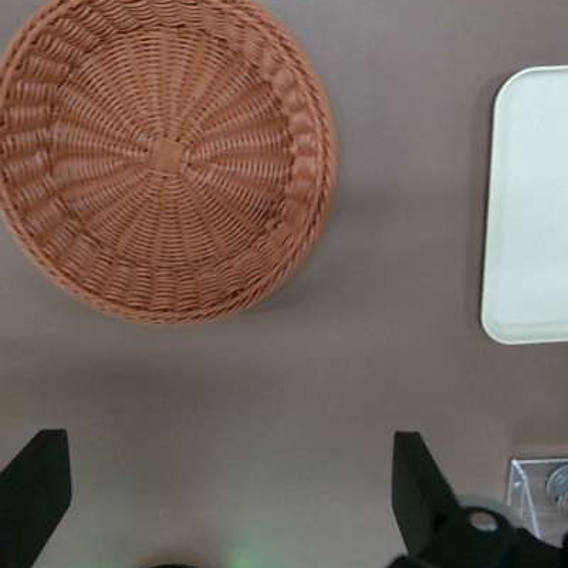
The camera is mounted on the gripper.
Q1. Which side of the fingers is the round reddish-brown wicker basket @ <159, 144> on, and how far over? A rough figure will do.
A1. left by 90 millimetres

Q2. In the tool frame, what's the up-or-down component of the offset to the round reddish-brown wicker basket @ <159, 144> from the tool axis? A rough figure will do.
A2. up by 102 millimetres

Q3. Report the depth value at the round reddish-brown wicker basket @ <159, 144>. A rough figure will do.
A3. 489 millimetres

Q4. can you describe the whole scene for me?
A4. a round reddish-brown woven basket sits at the upper left, with a white rounded-corner tray partly in view on the right. two black gripper fingers come in from the bottom, and there's a clear plastic object cut off at the lower right. everything is on a plain greyish surface.

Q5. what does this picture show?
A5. it's a view from above of a woven basket, part of a white tray and a clear plastic item on a grey surface, with black gripper fingers at the bottom.

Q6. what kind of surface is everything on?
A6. a plain, smooth greyish surface

